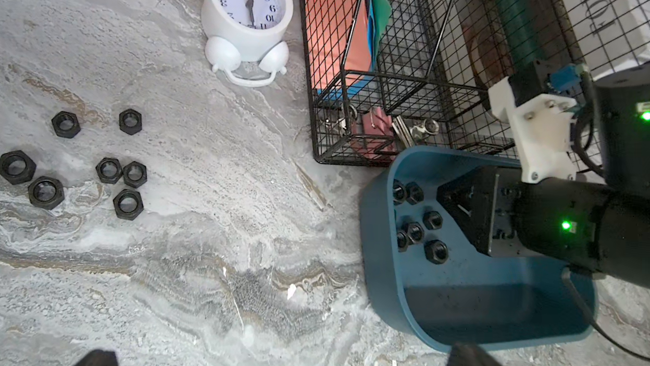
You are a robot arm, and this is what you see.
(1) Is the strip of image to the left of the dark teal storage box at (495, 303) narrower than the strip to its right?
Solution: no
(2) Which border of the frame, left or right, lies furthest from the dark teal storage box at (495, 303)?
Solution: left
